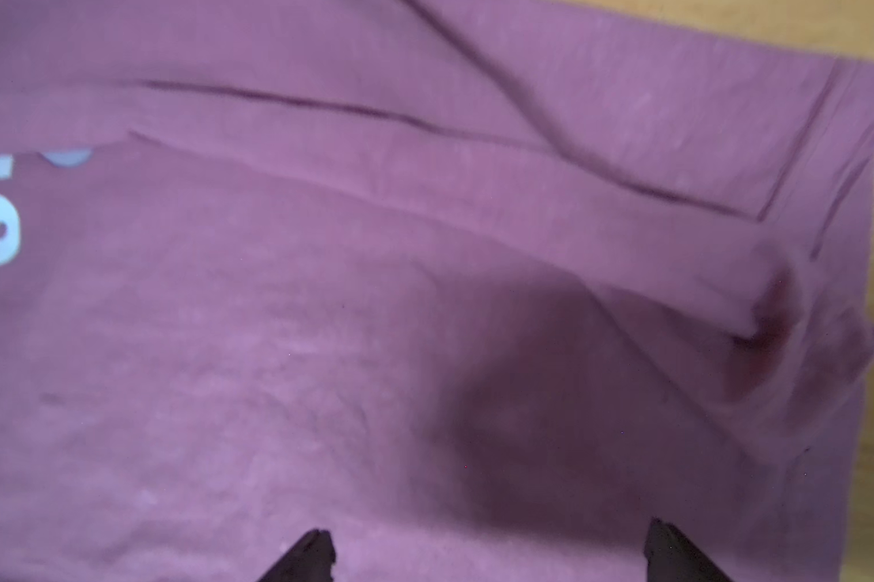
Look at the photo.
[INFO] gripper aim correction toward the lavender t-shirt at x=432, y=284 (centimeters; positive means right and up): [-1.7, +3.7]
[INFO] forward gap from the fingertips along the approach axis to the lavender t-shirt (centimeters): 7.4
